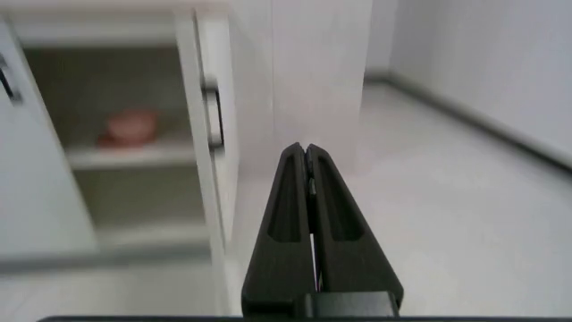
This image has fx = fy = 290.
the spot at pixel (138, 256)/the spot at pixel (189, 79) farther from lens = the spot at pixel (138, 256)
the spot at pixel (566, 110) observed depth = 4 feet
the spot at pixel (337, 67) z distance from camera = 4 feet
the spot at pixel (508, 158) z distance from camera = 5 feet
depth of the spot at pixel (269, 53) = 4 feet
measured depth of the spot at pixel (298, 49) = 4 feet
